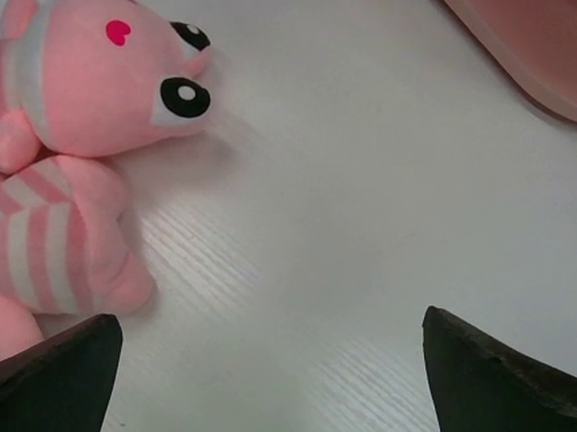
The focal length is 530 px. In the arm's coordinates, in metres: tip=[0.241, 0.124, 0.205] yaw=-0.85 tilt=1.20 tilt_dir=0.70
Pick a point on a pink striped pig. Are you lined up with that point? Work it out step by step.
Pink striped pig: at (87, 77)
Where the gripper would land if lowered straight down: (268, 381)
Offset right in the picture: about -0.097 m
Offset up in the picture: about 0.150 m
Picture right, in the arm's axes = (cos(yaw), sin(yaw)) = (cos(-0.85), sin(-0.85)) = (0.660, -0.751)
Picture up, in the arm's axes = (-sin(yaw), cos(yaw)) = (0.751, 0.660)
Move = offset right * picture right + offset up * picture up = -0.097 * (0.660, -0.751) + 0.150 * (0.751, 0.660) = (0.049, 0.172) m
Goal = tip + move = (0.241, 0.124) + (0.049, 0.172) = (0.290, 0.296) m
Distance to move = sqrt(0.049^2 + 0.172^2) = 0.179 m
Lined up (within 0.02 m)? 0.179 >= 0.02, so no
